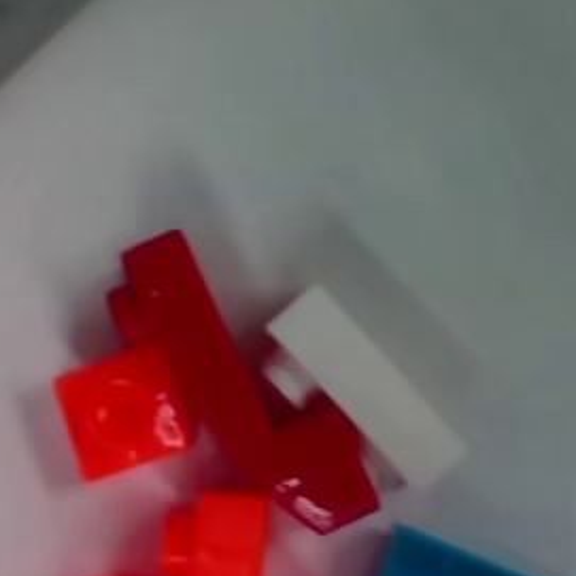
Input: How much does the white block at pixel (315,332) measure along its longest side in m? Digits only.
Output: 0.031
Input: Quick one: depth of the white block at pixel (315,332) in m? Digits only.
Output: 0.180
